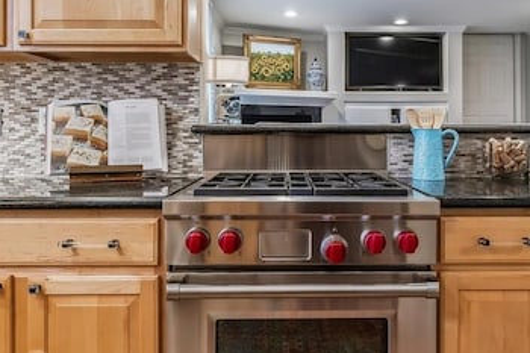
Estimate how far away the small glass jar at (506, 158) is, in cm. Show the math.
Edge pixels: (484, 158), (529, 158)
Actual size ≈ 17.7 cm
Apparent size = 529 - 484 = 45 px
Focal length ≈ 470 px
Distance from the camera = focal length × actual size / apparent size = 470 × 17.7 / 45 = 184.9 cm
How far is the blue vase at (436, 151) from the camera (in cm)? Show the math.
Edge pixels: (435, 128), (435, 181)
Actual size ≈ 19.9 cm
Apparent size = 181 - 128 = 53 px
Distance from the camera = focal length × actual size / apparent size = 470 × 19.9 / 53 = 176.5 cm
